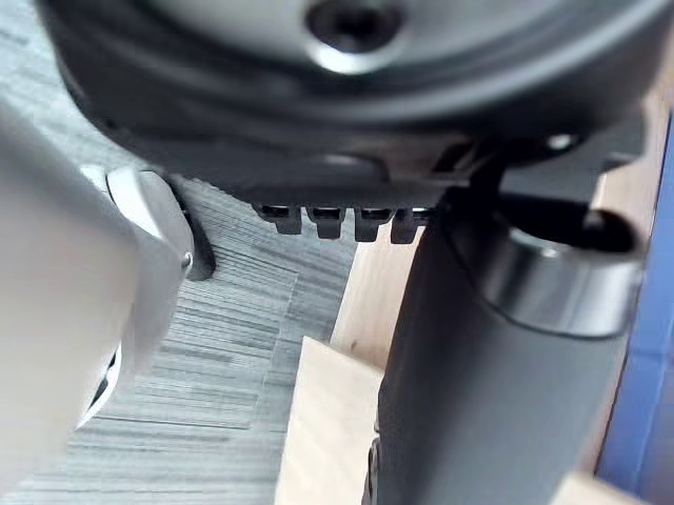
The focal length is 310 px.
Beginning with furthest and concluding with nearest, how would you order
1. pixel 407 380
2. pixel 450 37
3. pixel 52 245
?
1. pixel 52 245
2. pixel 407 380
3. pixel 450 37

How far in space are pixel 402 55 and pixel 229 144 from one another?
0.03 m

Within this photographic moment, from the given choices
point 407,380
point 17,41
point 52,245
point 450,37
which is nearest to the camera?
point 450,37

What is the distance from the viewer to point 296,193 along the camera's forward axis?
0.07m

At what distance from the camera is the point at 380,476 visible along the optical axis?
0.08m

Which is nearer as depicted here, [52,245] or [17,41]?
[52,245]

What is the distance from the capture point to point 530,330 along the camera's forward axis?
0.151 ft

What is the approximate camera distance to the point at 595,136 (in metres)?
0.05

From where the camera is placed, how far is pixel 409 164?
5.5 cm

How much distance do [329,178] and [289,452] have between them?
675 mm

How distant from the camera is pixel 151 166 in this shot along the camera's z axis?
1.627ft

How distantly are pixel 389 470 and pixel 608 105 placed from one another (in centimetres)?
7.9

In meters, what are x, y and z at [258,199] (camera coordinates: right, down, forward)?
(-0.023, -0.018, 0.080)

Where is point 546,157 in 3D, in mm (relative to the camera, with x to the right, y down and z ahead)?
(30, -17, 48)

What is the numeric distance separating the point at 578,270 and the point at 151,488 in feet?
2.31

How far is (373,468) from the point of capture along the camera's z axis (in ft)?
0.29

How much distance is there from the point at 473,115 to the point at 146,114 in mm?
49

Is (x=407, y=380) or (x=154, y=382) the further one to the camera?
(x=154, y=382)

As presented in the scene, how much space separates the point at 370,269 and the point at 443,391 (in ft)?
1.94

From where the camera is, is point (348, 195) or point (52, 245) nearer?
point (348, 195)

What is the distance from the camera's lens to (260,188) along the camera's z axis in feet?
0.24

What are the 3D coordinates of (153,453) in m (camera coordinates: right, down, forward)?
(-0.330, 0.311, 0.523)

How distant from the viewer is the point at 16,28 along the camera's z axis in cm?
40.3
